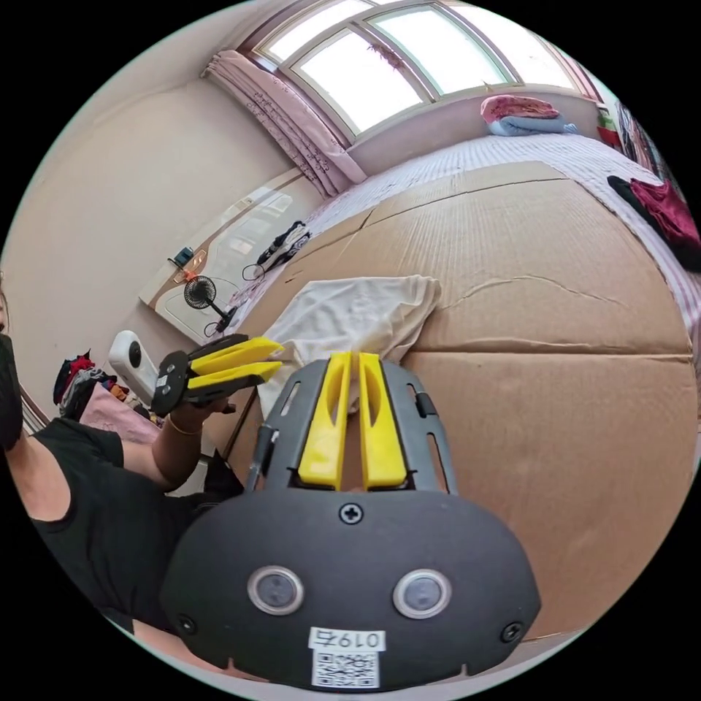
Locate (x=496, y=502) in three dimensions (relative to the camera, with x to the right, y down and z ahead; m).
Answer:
(0.143, 0.142, 0.143)

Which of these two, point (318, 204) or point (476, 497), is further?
point (318, 204)

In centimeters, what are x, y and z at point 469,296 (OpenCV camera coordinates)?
(19.6, -10.4, 30.2)

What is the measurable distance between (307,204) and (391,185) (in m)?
1.718

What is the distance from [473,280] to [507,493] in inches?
12.84

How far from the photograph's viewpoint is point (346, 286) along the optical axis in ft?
1.656

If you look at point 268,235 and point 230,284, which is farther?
point 268,235

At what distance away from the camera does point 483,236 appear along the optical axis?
355 mm

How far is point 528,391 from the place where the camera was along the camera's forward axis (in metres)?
0.181

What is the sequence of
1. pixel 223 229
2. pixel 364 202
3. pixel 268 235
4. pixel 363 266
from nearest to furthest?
pixel 363 266
pixel 364 202
pixel 223 229
pixel 268 235

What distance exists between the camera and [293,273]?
106.5 cm

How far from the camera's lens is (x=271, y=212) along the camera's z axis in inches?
83.29

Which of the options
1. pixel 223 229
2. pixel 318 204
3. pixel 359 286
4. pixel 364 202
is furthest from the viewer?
pixel 318 204

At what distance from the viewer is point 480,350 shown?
0.805ft

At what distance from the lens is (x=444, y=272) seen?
1.211ft

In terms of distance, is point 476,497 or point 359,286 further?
point 359,286

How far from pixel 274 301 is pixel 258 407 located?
632mm

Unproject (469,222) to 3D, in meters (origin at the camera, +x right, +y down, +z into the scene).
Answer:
(0.303, -0.350, 0.411)

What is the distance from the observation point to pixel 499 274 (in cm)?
28.4

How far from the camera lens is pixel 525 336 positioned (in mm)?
212

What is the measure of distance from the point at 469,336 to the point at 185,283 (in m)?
2.218

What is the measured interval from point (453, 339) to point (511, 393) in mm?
116

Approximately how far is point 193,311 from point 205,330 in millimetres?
226
